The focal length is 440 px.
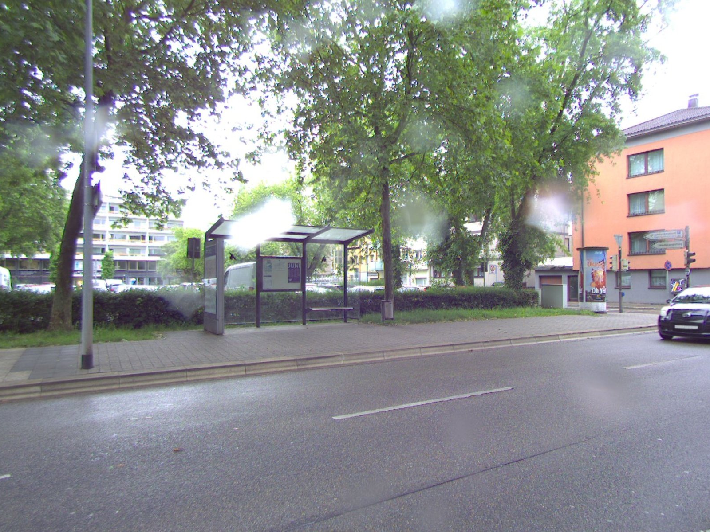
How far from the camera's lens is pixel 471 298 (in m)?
20.0

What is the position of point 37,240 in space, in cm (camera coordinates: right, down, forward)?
(-4055, -315, 5448)

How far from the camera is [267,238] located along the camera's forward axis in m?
12.9

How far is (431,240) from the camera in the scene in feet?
87.6

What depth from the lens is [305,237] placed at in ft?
44.3

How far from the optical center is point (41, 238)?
2103 inches

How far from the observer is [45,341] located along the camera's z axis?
8.90 m

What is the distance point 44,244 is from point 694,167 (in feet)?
216

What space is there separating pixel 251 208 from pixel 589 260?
28731mm

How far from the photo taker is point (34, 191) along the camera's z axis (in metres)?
46.0

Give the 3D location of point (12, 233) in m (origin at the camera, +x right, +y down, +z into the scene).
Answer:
(-43.55, -3.94, 54.25)

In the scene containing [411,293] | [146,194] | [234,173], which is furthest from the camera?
[411,293]

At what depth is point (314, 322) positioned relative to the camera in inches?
521

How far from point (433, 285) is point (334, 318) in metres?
6.48

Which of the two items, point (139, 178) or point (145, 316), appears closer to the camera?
point (145, 316)

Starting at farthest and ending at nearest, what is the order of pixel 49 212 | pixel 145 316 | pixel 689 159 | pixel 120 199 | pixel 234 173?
pixel 49 212 → pixel 689 159 → pixel 120 199 → pixel 234 173 → pixel 145 316

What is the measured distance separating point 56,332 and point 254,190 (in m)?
35.1

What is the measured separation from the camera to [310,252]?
156 ft

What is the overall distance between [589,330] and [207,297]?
38.3 feet

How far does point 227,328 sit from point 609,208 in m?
32.8

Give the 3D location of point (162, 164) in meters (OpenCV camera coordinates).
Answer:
(-6.20, -3.14, 13.86)

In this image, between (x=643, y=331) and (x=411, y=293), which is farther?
(x=411, y=293)

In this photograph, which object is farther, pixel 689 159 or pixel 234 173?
pixel 689 159
